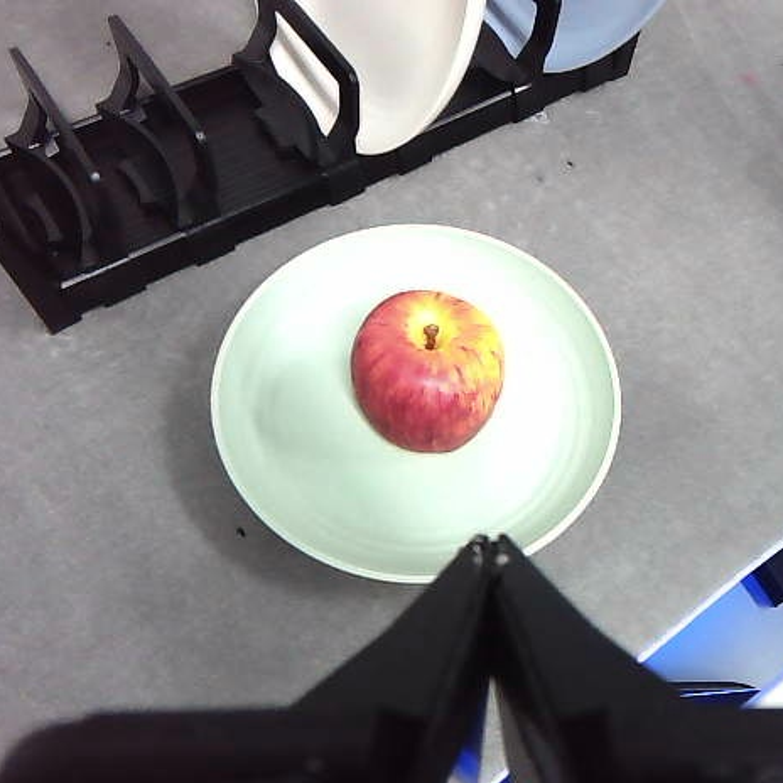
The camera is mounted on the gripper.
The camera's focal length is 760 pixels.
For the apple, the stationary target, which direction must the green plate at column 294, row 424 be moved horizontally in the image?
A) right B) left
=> A) right
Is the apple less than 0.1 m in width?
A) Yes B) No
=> A) Yes
